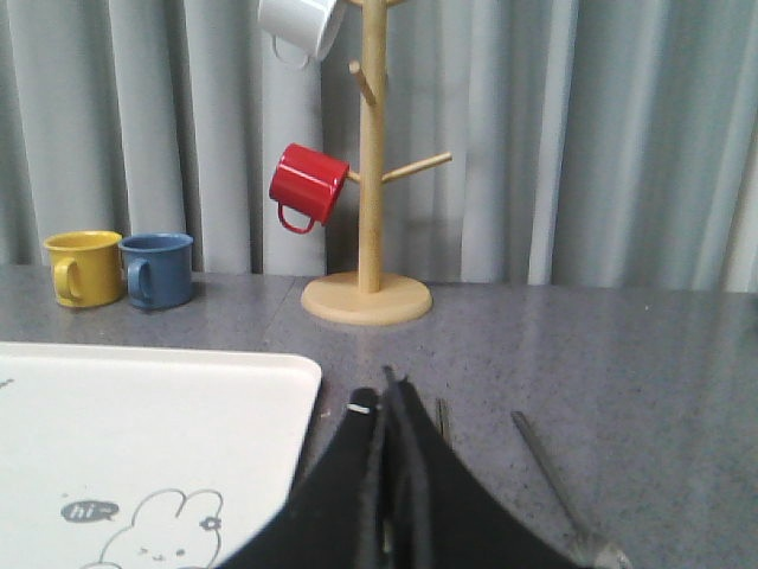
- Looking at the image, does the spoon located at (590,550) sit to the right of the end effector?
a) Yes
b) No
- a
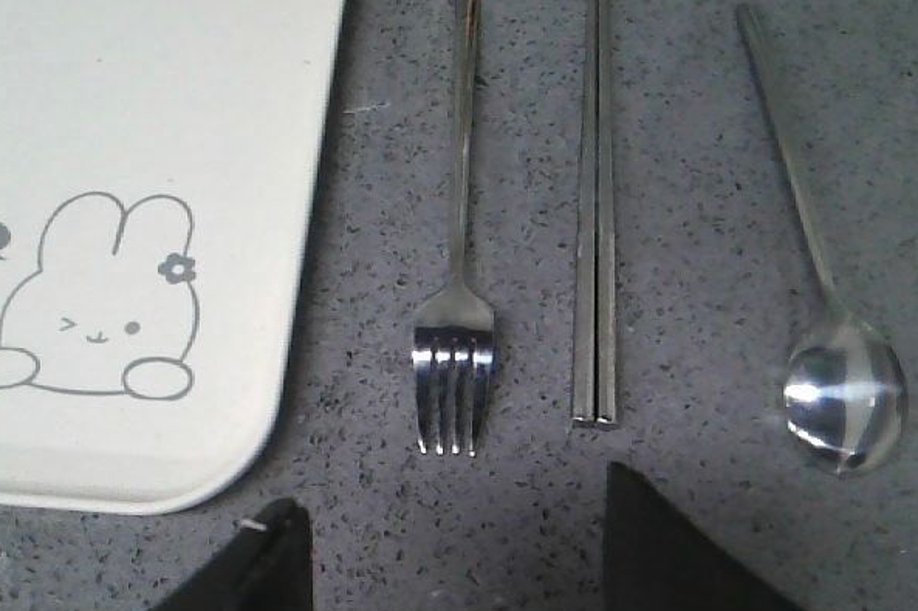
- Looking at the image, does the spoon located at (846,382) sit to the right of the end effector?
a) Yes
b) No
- a
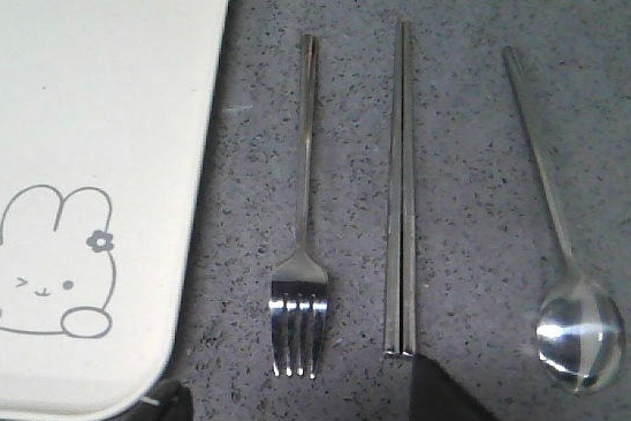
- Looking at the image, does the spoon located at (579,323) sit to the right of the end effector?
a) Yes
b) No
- a
